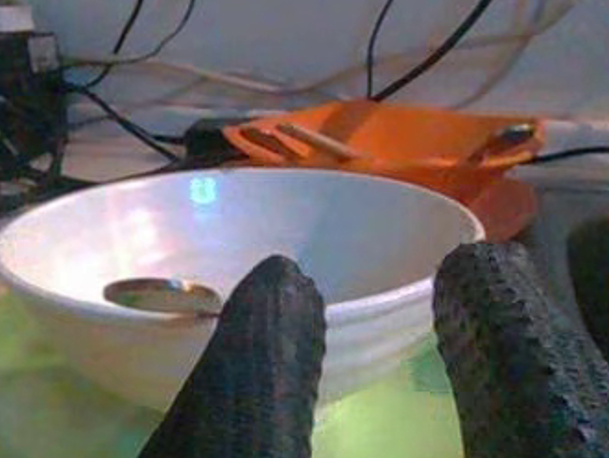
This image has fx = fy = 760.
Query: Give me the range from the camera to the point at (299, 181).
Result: 13 inches.
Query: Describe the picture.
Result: Two dark, textured gripper fingers reach toward a white bowl on a greenish surface, with an orange object and loose cables behind it.
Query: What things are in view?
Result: A white bowl, an orange object, several cables and two black gripper fingers are in view.
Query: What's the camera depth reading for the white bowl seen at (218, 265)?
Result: 12 inches.
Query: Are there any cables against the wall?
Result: Yes, there are several.
